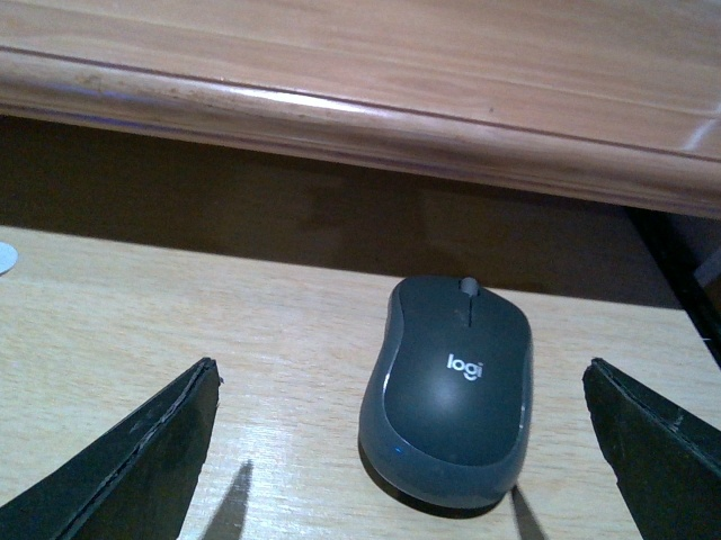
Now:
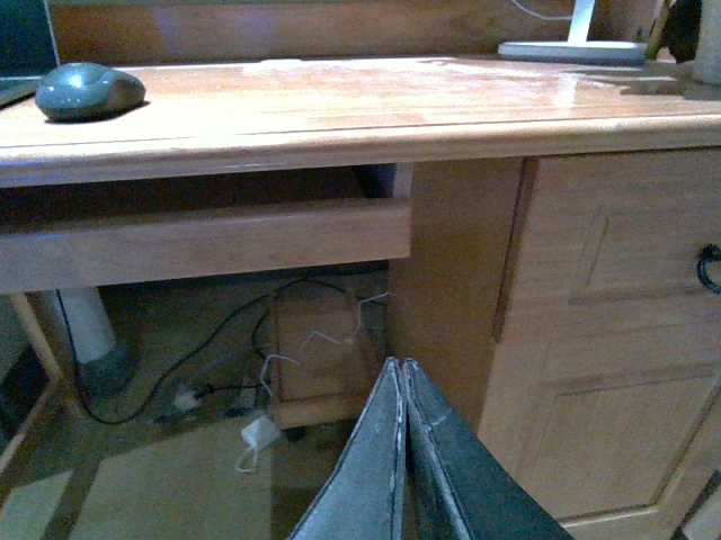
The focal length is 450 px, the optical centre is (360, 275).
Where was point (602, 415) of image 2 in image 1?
out of view
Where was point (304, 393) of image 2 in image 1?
hidden
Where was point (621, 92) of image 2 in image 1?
out of view
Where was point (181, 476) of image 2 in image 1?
hidden
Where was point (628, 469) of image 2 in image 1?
out of view
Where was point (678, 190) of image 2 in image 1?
out of view
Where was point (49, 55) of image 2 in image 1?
out of view
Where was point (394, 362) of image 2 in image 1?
on the gripper
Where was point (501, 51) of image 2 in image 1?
out of view
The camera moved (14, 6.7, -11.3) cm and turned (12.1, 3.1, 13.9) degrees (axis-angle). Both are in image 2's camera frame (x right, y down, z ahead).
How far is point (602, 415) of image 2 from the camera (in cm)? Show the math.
Match in image 1: out of view, so can't triangulate
Estimated depth ≈ 55.2 cm
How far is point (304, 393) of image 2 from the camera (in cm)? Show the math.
Match in image 1: hidden, so can't triangulate
Estimated depth ≈ 96.8 cm
